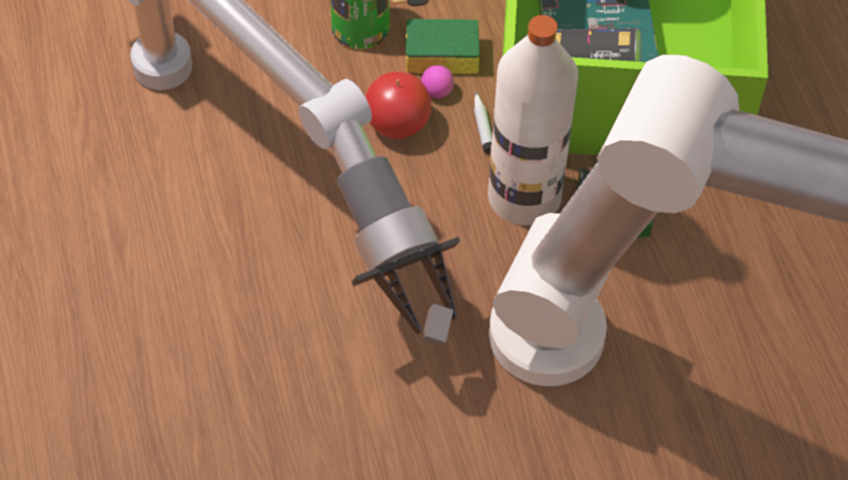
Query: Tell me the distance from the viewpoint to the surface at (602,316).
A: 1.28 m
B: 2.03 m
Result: B
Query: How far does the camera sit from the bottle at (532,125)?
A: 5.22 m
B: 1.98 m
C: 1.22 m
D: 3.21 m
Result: B
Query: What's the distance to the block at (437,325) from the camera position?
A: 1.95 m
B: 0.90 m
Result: A
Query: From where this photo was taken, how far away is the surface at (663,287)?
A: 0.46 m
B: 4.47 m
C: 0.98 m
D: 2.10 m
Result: D
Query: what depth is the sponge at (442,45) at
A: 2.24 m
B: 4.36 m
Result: A
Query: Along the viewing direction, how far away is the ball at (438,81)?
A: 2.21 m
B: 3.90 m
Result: A
